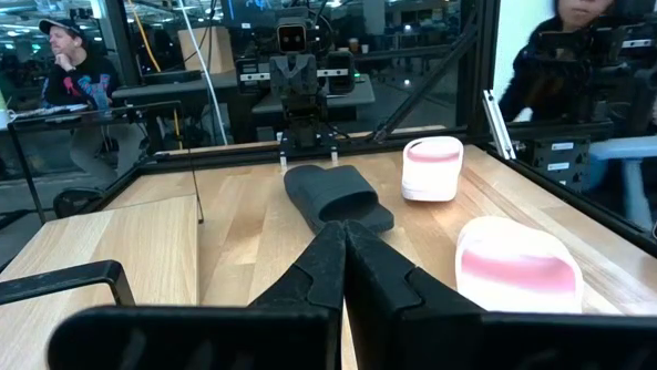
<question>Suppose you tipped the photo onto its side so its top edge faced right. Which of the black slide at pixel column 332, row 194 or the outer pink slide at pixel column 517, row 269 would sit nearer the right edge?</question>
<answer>the black slide</answer>
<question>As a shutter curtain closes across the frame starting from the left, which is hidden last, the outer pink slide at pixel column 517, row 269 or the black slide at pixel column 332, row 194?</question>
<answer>the outer pink slide</answer>
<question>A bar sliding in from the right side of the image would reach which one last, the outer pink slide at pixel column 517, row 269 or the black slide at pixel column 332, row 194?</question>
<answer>the black slide</answer>
